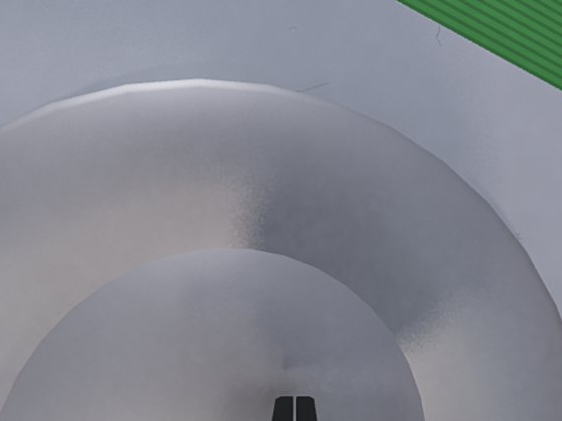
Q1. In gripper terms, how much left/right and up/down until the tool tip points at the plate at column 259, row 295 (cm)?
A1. left: 1.3 / up: 2.7

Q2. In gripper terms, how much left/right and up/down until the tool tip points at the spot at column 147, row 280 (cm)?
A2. left: 5.1 / up: 3.4

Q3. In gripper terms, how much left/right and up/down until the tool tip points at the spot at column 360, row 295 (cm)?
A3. right: 2.5 / up: 2.4

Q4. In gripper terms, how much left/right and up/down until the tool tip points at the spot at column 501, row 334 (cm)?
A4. right: 7.6 / up: 1.2

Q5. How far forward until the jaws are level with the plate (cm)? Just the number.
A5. 2.3

